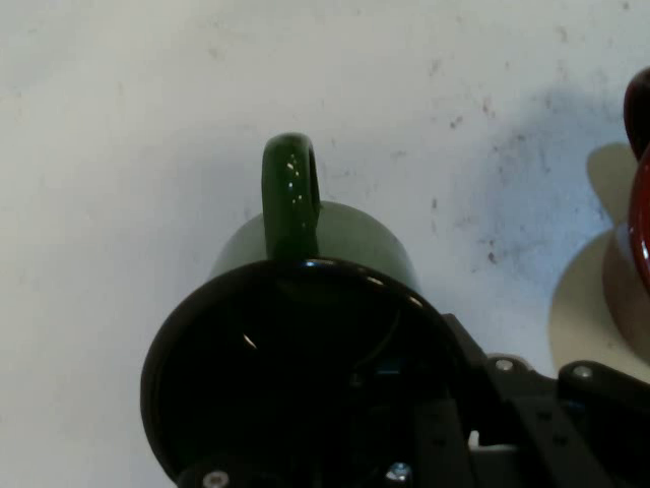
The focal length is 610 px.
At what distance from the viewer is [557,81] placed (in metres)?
0.291

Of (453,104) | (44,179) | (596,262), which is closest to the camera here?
(596,262)

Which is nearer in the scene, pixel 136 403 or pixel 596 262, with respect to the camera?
pixel 596 262

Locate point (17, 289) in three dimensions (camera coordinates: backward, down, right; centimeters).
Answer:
(-34.3, 2.5, -17.0)

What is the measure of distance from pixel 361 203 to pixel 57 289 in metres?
0.172

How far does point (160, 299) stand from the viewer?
0.319 m

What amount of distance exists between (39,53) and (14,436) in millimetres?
225

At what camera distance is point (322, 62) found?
12.90 inches

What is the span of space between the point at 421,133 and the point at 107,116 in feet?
0.597

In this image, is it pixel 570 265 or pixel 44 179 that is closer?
pixel 570 265

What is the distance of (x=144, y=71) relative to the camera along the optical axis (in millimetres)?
356

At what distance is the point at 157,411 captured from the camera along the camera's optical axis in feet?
0.525

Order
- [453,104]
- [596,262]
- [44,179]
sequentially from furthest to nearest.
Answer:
[44,179] > [453,104] > [596,262]

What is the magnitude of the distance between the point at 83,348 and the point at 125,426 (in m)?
0.048

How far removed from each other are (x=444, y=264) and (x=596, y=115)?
0.097 meters

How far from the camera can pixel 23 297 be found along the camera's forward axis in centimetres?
34.0

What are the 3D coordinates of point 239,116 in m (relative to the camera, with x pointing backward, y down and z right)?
(-0.333, -0.069, -0.047)

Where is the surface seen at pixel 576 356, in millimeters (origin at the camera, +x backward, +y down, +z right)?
(-260, 47, 105)

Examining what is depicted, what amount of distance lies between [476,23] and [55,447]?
11.87 inches

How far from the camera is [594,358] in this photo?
0.849 feet

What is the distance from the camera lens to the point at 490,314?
10.79 inches

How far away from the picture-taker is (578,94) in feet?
0.943
